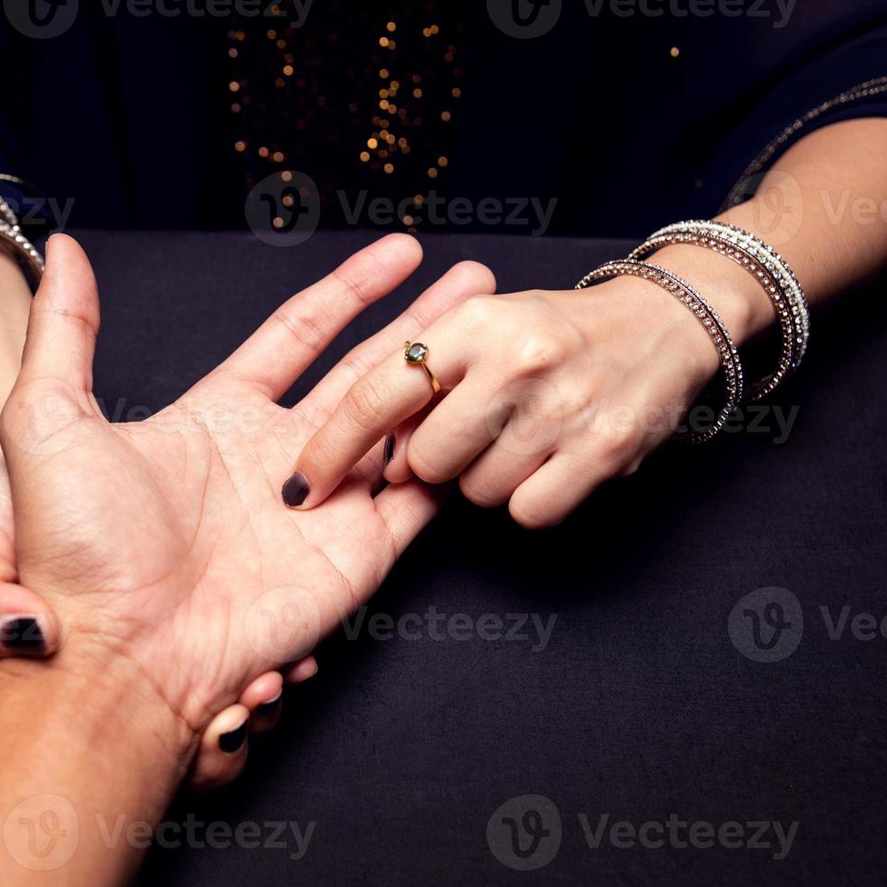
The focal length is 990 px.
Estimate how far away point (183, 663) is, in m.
0.28
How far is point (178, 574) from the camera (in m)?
0.29
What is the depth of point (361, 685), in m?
0.30
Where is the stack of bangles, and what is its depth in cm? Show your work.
Pixel: (708, 316)
Opposite edges: (662, 228), (785, 378)
Size in the image = sqrt((785 - 662)^2 + (378 - 228)^2) = 194 px
Physical size: about 6.7 cm
Depth = focal length * physical size / size in the image = 990 * 6.7 / 194 = 34.2 cm
